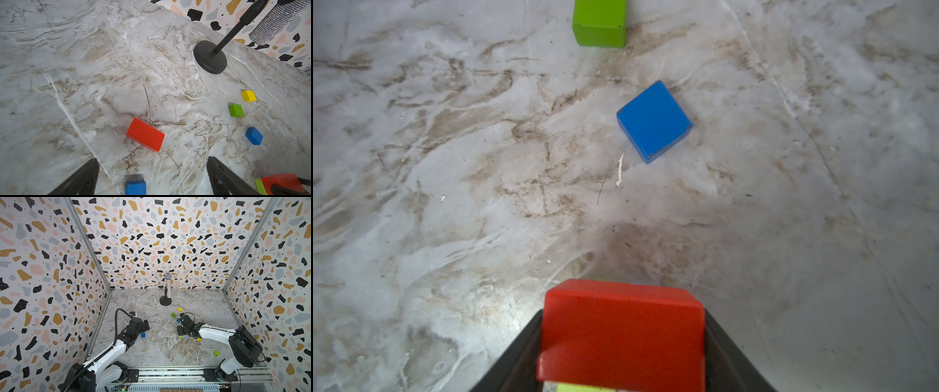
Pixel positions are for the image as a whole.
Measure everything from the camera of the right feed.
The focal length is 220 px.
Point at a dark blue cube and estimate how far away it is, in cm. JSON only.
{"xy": [653, 121], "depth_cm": 11.5}
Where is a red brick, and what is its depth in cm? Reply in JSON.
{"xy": [619, 315], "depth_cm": 7.9}
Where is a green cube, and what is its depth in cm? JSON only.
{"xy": [600, 24], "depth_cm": 12.2}
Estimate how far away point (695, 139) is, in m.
0.128
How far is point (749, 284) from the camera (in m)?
0.120
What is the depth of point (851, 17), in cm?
12.8
